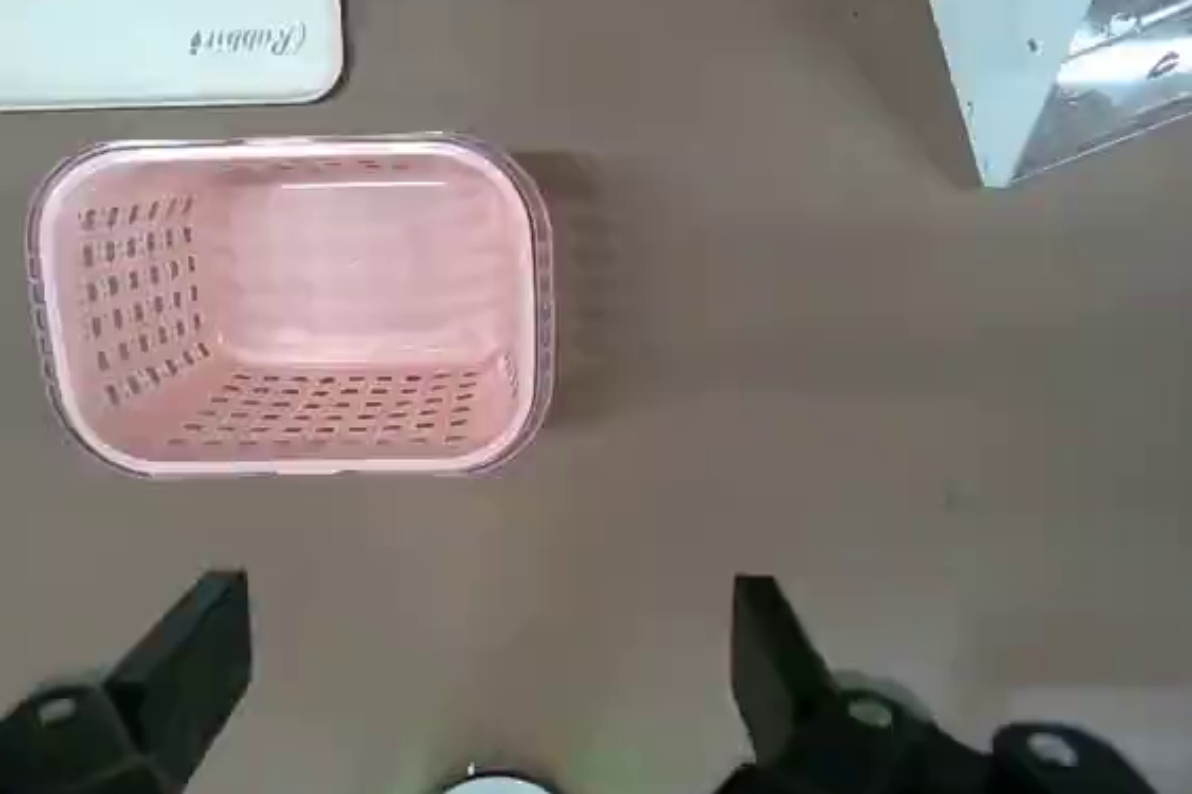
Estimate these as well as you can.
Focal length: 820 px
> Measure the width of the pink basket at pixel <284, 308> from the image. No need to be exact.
Something like 0.20 metres.
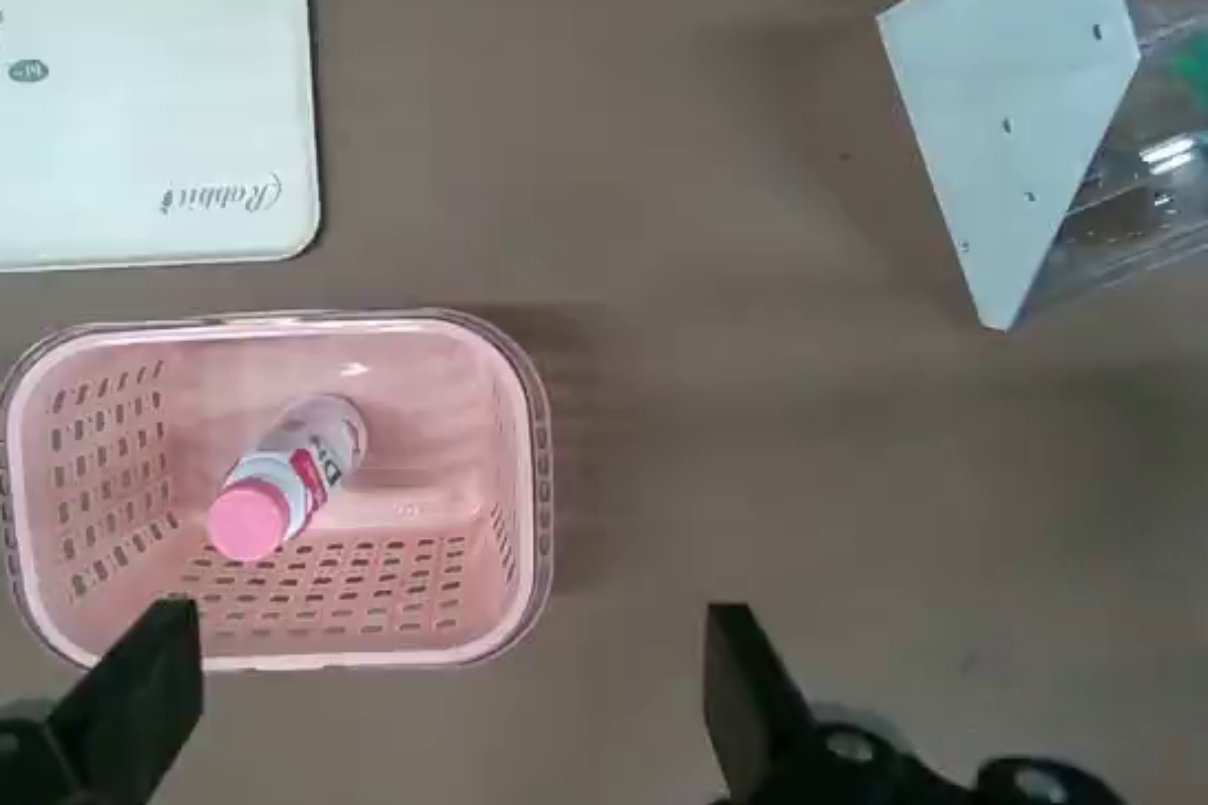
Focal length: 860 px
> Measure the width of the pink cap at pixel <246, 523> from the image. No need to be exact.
Something like 0.04 metres.
